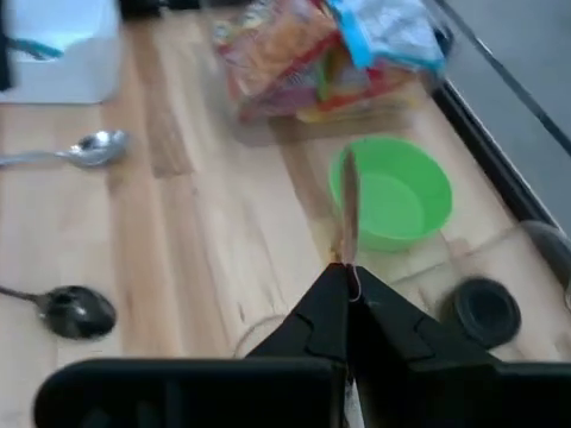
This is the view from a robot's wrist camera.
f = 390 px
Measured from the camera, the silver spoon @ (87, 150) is 38.6 cm away.
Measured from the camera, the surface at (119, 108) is 43.8 cm away.
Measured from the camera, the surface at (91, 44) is 38.1 cm away.
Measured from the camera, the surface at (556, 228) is 37.9 cm away.
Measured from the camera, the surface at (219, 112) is 44.9 cm away.
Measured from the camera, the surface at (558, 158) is 175.9 cm away.
